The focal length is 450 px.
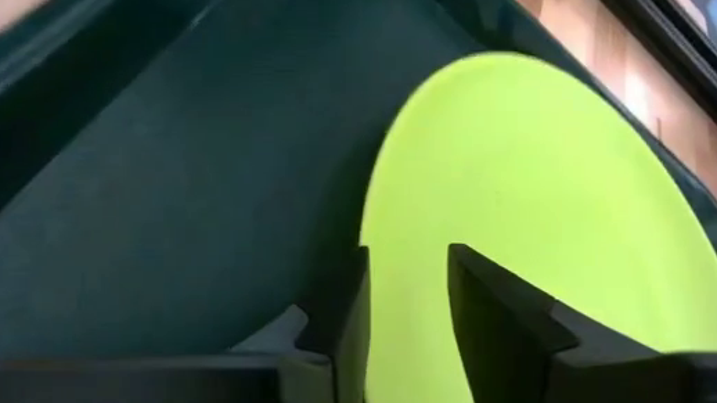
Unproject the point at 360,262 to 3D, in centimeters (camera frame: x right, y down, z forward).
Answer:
(0.0, 1.3, 9.5)

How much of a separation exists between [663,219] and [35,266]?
0.903 ft

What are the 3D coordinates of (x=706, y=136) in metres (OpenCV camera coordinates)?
(0.292, -0.055, 0.365)

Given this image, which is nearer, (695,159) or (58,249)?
(58,249)

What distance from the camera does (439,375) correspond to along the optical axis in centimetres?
14.6

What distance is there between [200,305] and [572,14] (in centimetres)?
31.5

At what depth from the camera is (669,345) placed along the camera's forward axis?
0.721ft

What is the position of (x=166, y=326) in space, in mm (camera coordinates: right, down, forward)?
(-49, 32, 115)

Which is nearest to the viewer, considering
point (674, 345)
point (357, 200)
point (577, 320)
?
point (577, 320)

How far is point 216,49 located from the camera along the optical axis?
14.9 cm

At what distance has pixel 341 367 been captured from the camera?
62 mm

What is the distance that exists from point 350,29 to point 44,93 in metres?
0.116

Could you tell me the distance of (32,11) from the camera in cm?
10.4

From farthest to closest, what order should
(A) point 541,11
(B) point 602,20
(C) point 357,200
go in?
(B) point 602,20 → (A) point 541,11 → (C) point 357,200

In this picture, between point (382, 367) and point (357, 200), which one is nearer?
point (382, 367)

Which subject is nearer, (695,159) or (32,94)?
(32,94)

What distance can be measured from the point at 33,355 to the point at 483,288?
3.83 inches

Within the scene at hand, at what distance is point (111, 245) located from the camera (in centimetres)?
11.4

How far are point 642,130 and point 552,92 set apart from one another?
8.2 centimetres

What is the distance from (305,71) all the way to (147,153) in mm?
66

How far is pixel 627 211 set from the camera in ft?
0.769

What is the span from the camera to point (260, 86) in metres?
0.153

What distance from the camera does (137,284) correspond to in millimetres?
115
